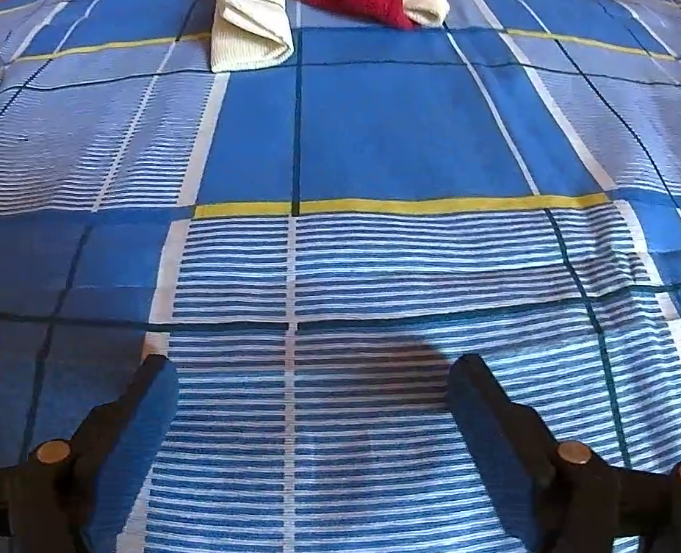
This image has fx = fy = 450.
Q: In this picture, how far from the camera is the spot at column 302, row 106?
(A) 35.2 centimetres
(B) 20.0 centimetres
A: B
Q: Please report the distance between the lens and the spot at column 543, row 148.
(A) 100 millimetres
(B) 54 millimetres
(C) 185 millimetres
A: C
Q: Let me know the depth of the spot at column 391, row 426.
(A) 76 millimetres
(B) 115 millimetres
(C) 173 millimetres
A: B
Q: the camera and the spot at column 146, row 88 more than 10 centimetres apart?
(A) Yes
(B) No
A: A
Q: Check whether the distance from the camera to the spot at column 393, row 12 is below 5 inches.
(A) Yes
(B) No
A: B
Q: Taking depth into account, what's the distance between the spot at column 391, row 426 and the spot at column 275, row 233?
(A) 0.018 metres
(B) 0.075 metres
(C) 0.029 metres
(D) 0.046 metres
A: B
